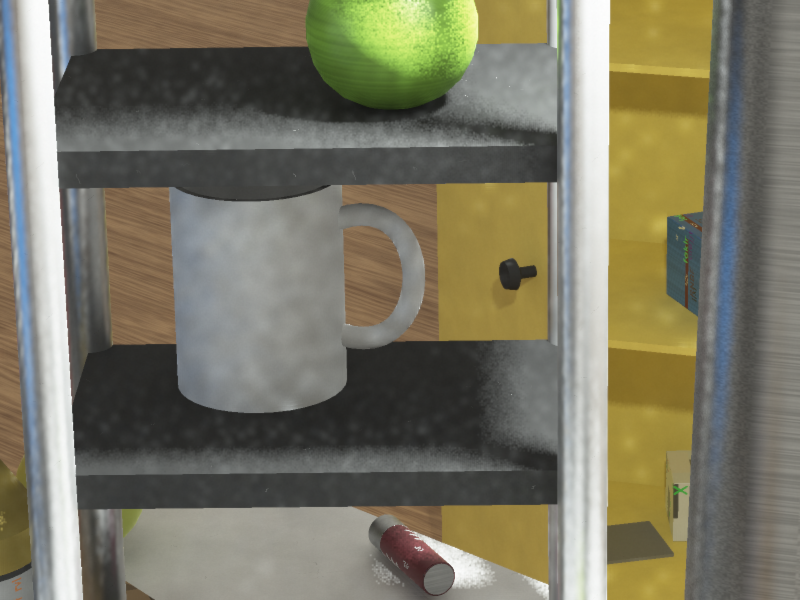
How far is point (329,341) from the battery at (411,555)? Reply in plain English.

I'd say 0.22 m.

For point (721,590) and the mug at (274,293), whose distance to the camera is larger? Reply in plain English.

The mug at (274,293) is the more distant one.

Quick one: point (592,377) or the battery at (411,555), which is farther out from the camera? Reply in plain English.

The battery at (411,555) is deeper.

0.8 m — is point (65,65) closer than that to the camera? Write 1 for yes and 0 for no.

0

Is point (611,289) farther from the camera than point (0,209), or is it the other way around? Reply in plain English.

It's point (0,209).

Distance of the mug at (274,293) relative to point (65,65)? Reply in plain English.

Estimated: 0.15 m.

please estimate depth for point (329,341)
Reply in plain English.

That's 1.39 m.

How far does the camera sit from point (656,181)? Reply in plain English.

The depth is 3.13 m.

